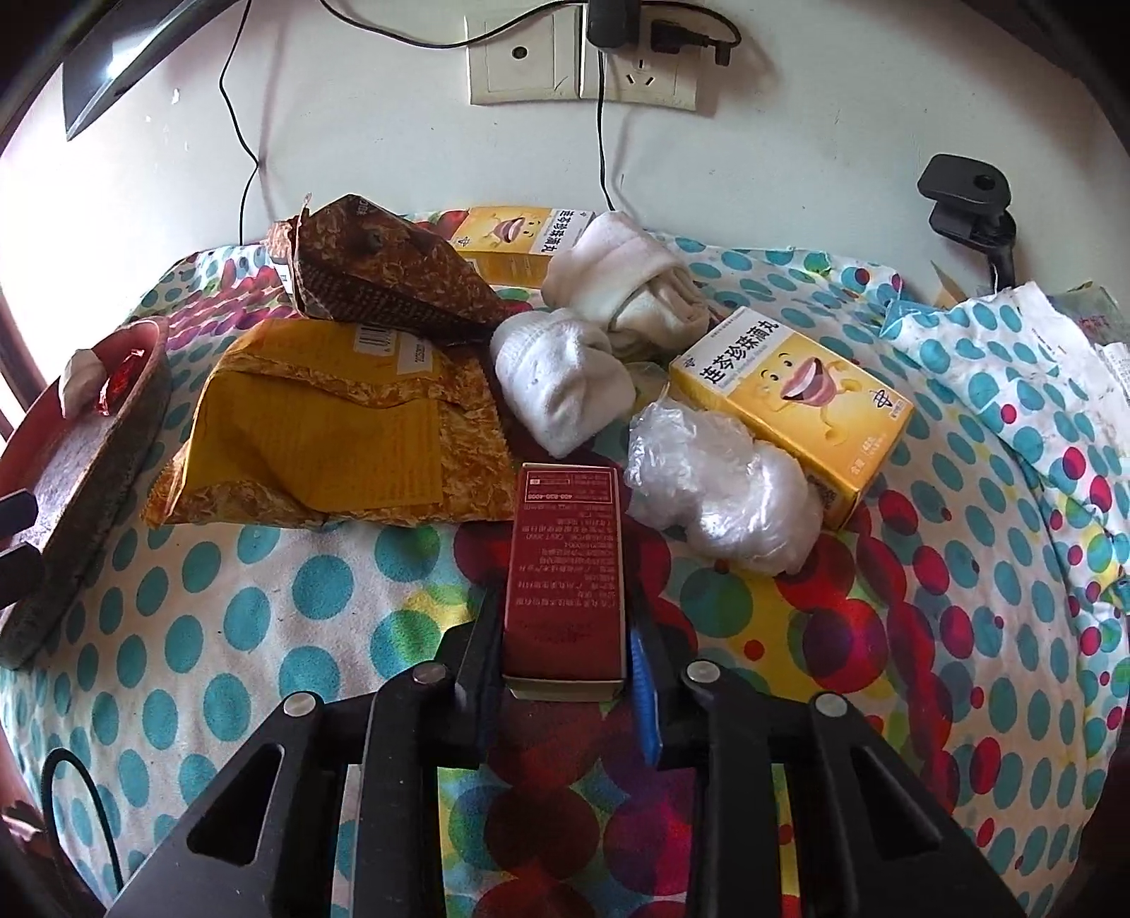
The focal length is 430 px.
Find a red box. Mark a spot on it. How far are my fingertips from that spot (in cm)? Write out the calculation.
Where the fingertips would meet: at (567, 598), depth ≈ 12.9 cm
Red box: at (566, 565), depth ≈ 10.5 cm
Ahead = object depth - fingertip depth = 10.5 - 12.9 = -2.4 cm
Right of the fingertips ≈ -0.1 cm
Down from the fingertips ≈ -1.5 cm
Distance = √(ahead² + right² + down²) = √((-2.4)² + (-0.1)² + (-1.5)²) = 2.8 cm
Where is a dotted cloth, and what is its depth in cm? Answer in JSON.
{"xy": [283, 601], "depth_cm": 12.6}
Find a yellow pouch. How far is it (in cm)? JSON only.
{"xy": [332, 438], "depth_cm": 13.8}
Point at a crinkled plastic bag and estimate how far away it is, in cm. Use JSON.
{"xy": [721, 495], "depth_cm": 12.1}
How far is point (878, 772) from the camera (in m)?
0.04
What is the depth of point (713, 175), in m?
0.26
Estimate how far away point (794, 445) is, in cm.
12.6
